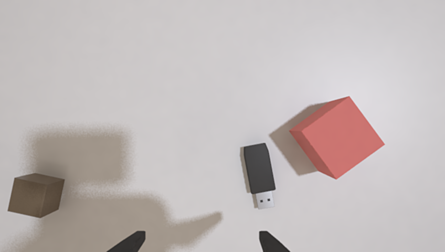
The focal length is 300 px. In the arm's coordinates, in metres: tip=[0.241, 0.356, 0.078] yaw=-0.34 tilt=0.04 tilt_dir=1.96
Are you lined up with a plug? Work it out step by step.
Plug: at (260, 174)
Spot straight below the gripper: (209, 206)
Error right in the image ≈ 0.037 m
Error up in the image ≈ 0.026 m
Image right, in the arm's axes = (cos(yaw), sin(yaw)) = (cos(-0.34), sin(-0.34)) = (0.943, -0.333)
Image up, in the arm's axes = (-sin(yaw), cos(yaw)) = (0.333, 0.943)
Move = error right · image right + error up · image up = 0.037 · (0.943, -0.333) + 0.026 · (0.333, 0.943) = (0.044, 0.012) m
Target = tip + move = (0.241, 0.356) + (0.044, 0.012) = (0.285, 0.368) m
Distance to move = √(0.044² + 0.012²) = 0.046 m
Lined up (within 0.02 m)? 0.046 ≥ 0.02, so no
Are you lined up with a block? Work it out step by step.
Block: at (337, 137)
Spot straight below the gripper: (209, 206)
Error right in the image ≈ 0.082 m
Error up in the image ≈ 0.052 m
Image right, in the arm's axes = (cos(yaw), sin(yaw)) = (cos(-0.34), sin(-0.34)) = (0.943, -0.333)
Image up, in the arm's axes = (-sin(yaw), cos(yaw)) = (0.333, 0.943)
Move = error right · image right + error up · image up = 0.082 · (0.943, -0.333) + 0.052 · (0.333, 0.943) = (0.095, 0.022) m
Target = tip + move = (0.241, 0.356) + (0.095, 0.022) = (0.336, 0.378) m
Distance to move = √(0.095² + 0.022²) = 0.098 m
Lined up (within 0.02 m)? 0.098 ≥ 0.02, so no
